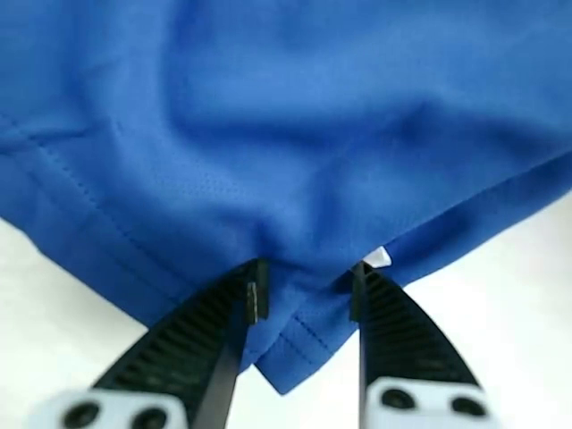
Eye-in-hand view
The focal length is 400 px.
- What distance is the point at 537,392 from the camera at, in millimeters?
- Around 196 millimeters.
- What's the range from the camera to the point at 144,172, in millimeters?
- Estimated at 118 millimeters.
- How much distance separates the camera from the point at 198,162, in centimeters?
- I'd say 12.1 centimeters.
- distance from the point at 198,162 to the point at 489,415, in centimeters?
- Roughly 9.5 centimeters.
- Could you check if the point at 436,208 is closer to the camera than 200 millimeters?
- yes
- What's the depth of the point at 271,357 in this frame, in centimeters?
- 14.5 centimeters from the camera.
